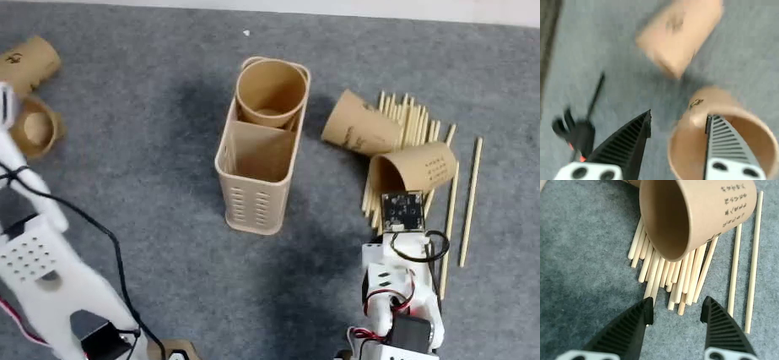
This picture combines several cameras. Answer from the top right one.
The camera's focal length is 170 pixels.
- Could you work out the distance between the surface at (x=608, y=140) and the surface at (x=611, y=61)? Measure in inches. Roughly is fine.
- Roughly 7 in
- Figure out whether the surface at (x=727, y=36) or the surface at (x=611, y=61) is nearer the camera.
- The surface at (x=727, y=36)
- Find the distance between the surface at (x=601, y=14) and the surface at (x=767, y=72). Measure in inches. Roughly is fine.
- Roughly 10 in
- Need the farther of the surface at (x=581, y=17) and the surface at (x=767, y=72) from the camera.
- The surface at (x=581, y=17)
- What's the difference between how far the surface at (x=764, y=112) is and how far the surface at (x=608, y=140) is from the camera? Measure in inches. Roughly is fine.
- Roughly 3 in
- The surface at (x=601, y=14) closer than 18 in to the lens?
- Yep
